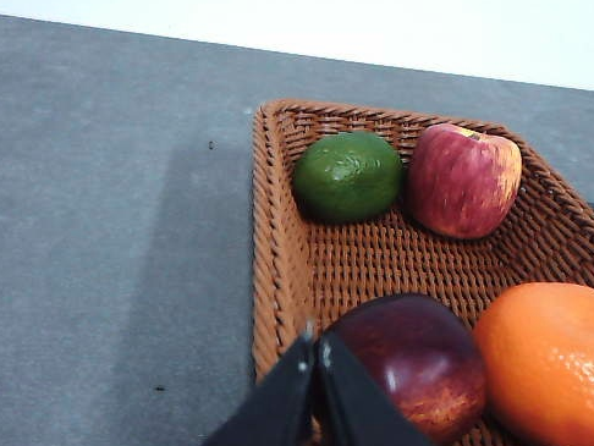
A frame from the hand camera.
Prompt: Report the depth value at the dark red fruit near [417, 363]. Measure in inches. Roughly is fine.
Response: About 8 inches

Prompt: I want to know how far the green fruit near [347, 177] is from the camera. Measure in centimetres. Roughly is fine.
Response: About 34 centimetres

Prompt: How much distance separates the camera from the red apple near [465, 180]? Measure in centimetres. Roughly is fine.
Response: About 33 centimetres

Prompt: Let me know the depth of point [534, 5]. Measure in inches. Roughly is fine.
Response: About 27 inches

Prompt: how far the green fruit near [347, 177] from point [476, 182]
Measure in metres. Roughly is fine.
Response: About 0.08 metres

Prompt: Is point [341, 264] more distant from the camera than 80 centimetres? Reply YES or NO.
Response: NO

